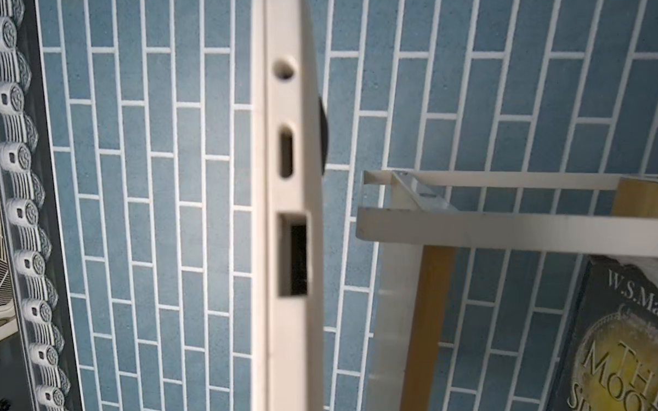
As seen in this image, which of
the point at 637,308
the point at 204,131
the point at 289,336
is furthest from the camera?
the point at 204,131

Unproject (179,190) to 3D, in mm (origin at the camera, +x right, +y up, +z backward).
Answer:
(-221, 18, -525)

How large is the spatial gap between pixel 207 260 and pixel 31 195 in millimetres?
303

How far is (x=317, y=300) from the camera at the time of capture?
0.228 feet

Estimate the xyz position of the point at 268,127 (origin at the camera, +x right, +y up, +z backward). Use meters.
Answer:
(-0.012, 0.014, -0.073)

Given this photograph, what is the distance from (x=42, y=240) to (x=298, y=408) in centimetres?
66.8

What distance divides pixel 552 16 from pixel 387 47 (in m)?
0.172

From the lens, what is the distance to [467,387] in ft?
1.756

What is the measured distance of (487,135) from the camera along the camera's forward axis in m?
0.484

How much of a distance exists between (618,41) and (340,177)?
0.320 meters

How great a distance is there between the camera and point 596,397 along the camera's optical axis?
0.957 ft

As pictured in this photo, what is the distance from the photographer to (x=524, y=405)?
1.740ft

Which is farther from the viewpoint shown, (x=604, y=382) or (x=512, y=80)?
(x=512, y=80)

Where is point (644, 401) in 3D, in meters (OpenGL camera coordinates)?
(0.198, -0.118, -0.247)

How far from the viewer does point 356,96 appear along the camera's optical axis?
1.609 feet

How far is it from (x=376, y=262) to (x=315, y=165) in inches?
17.80

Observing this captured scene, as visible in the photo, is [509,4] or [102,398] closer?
[509,4]

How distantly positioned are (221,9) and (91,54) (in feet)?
0.655

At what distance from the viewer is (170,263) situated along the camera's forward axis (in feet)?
1.767

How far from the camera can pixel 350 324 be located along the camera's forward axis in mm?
532

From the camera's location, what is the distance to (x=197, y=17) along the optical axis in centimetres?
49.6

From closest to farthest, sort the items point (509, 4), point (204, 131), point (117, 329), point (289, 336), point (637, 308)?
point (289, 336) < point (637, 308) < point (509, 4) < point (204, 131) < point (117, 329)
